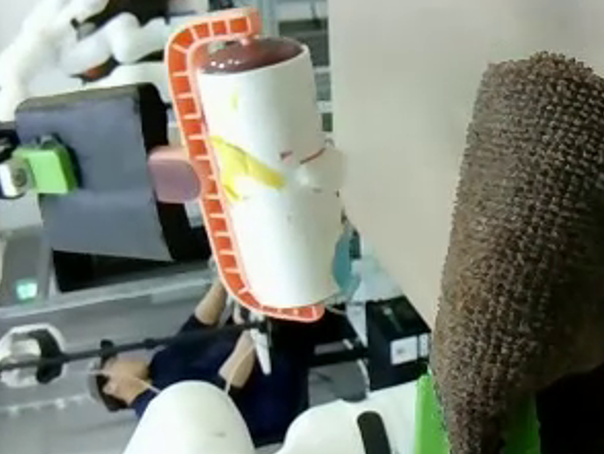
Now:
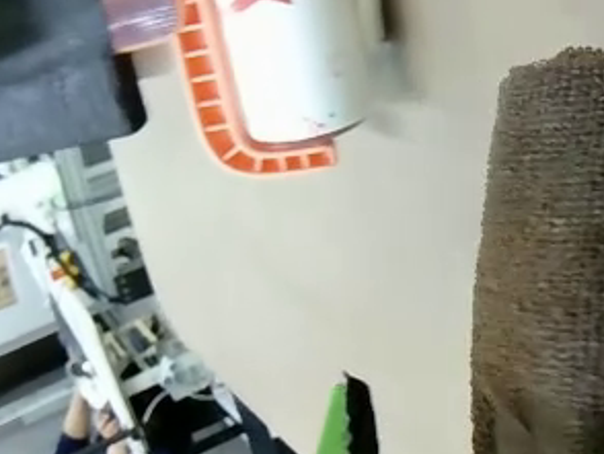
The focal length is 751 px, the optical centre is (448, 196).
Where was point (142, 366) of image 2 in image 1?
hidden
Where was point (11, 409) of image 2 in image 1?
[142, 286]
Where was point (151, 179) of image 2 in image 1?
[359, 53]
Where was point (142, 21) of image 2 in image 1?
moved
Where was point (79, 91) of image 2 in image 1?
moved
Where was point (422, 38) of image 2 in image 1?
out of view
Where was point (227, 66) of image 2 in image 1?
moved
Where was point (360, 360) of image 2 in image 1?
hidden
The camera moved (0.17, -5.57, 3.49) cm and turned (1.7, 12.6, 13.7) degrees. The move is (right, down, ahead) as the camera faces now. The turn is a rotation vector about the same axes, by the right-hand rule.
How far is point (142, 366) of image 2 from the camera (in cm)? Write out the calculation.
Match in image 1: hidden, so can't triangulate
Depth by eye ≈ 204.5 cm
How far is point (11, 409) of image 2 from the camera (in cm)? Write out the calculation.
Match in image 1: (142, 286)
Lens distortion: too large to triangulate
Depth by eye ≈ 471.4 cm
